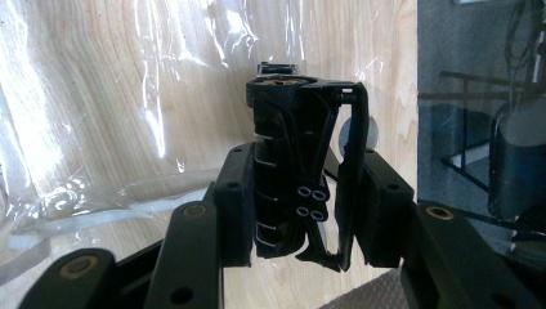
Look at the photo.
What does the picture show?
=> A black gripper holds a dark mechanical-looking object above a light wood-grain surface with clear plastic on it.
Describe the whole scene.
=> Black gripper jaws reach in from the bottom of the view and hold a black object with a ribbed-looking body and a thin bar along one side. Below it is a light wood-grain surface with crinkled clear plastic on the left. On the right, past the edge of the surface, there is a blue-grey floor with a dark chair-like object.
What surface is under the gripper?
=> A light wood-grain tabletop
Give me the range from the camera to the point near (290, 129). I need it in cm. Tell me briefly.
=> 9.3 cm or so.
